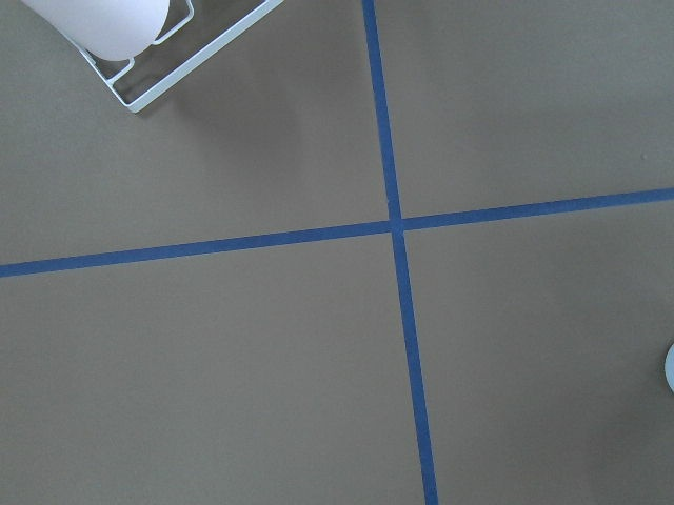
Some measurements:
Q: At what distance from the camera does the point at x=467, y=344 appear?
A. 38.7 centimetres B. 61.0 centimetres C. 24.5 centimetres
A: A
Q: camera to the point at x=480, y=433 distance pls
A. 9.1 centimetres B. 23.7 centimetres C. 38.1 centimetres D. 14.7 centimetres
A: C
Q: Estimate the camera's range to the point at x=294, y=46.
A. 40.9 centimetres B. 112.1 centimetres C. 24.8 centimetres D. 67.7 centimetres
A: A
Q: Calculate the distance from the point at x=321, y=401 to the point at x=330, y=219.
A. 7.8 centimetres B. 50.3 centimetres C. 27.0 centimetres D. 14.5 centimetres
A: D
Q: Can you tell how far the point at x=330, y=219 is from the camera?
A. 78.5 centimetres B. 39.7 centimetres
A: B
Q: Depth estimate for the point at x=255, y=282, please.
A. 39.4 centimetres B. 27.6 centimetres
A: A
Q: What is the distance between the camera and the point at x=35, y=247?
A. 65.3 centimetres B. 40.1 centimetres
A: B
